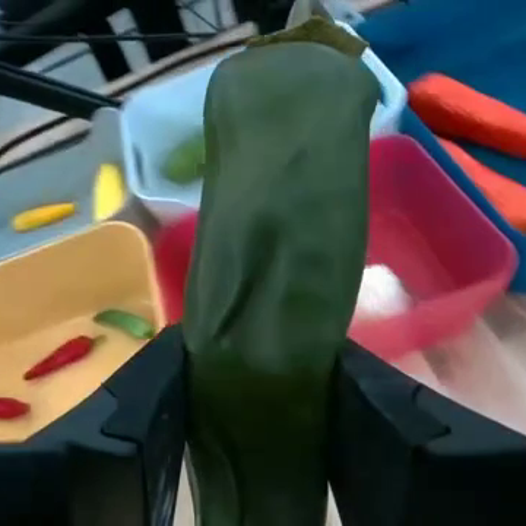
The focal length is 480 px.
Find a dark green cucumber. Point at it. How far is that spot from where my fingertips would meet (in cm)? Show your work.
Where the fingertips would meet: pixel (246, 347), depth ≈ 10.9 cm
Dark green cucumber: pixel (279, 250), depth ≈ 8.5 cm
Ahead = object depth − fingertip depth = 8.5 − 10.9 = -2.4 cm
Right of the fingertips ≈ 0.4 cm
Down from the fingertips ≈ -2.1 cm
Total distance = √(ahead² + right² + down²) = √((-2.4)² + 0.4² + (-2.1)²) = 3.2 cm
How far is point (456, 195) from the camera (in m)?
0.275
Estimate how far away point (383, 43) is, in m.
0.417
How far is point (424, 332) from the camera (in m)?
0.268
